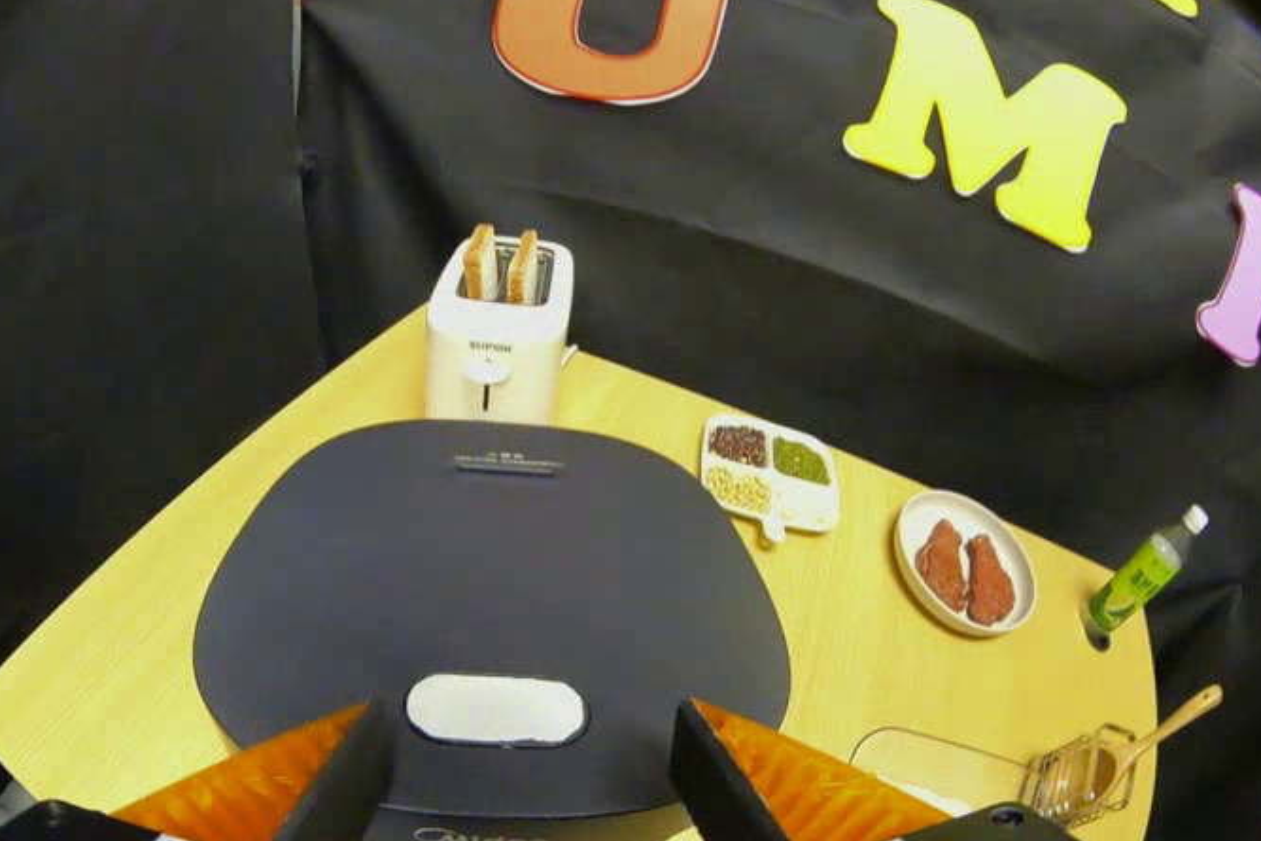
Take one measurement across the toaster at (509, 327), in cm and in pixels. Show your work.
Real span ≈ 10.6 cm
Opposite edges: (428, 323), (566, 331)
Apparent span = √((566 - 428)² + (331 - 323)²) = 138 px
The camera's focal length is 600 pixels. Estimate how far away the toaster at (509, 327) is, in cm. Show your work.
Depth = focal length · real span / apparent span = 600 · 10.6 / 138 = 46.1 cm
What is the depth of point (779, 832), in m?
0.084
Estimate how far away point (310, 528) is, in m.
0.223
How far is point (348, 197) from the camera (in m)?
0.737
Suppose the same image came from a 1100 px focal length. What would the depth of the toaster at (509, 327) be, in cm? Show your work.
Depth = focal length · real span / apparent span = 1100 · 10.6 / 138 = 84.5 cm
